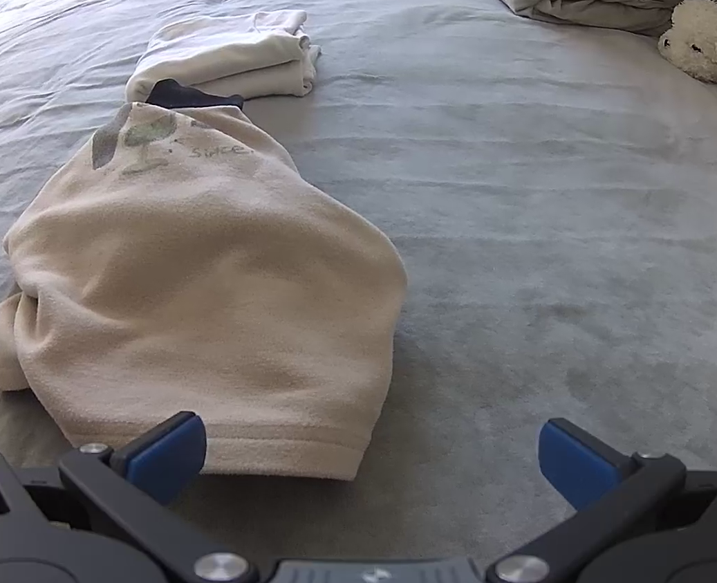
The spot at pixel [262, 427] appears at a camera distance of 18 cm.
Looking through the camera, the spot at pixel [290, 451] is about 17 cm away.
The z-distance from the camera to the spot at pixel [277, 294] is 21 cm.
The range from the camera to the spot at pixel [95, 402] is 17 cm.
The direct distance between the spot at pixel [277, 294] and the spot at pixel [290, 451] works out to 7 cm.
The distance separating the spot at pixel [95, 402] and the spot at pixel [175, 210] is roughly 9 cm.
